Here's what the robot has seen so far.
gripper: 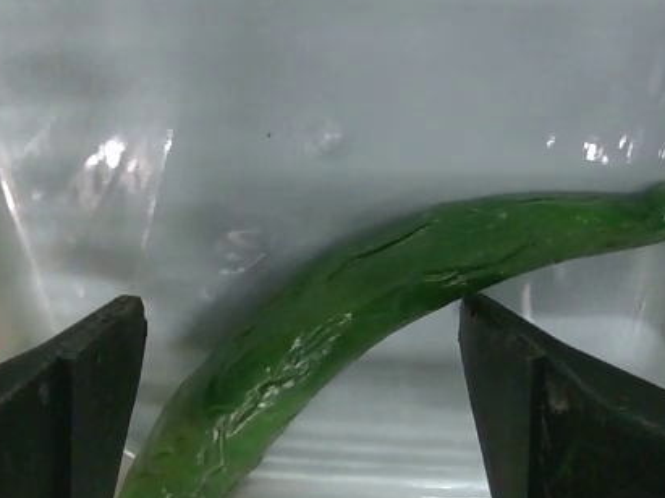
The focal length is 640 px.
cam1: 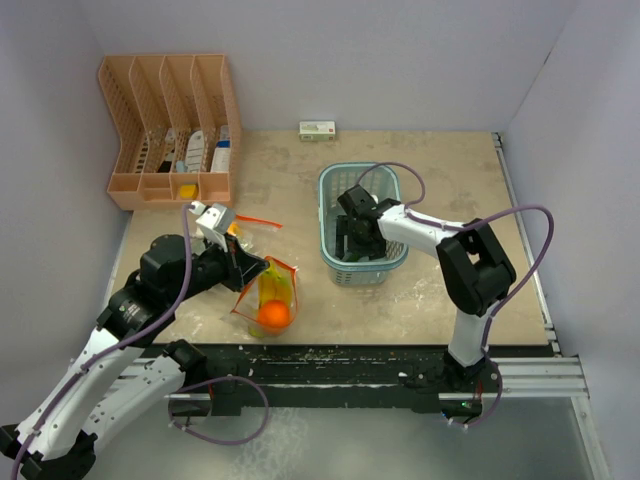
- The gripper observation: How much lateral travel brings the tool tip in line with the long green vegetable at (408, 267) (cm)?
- right by 2.2 centimeters
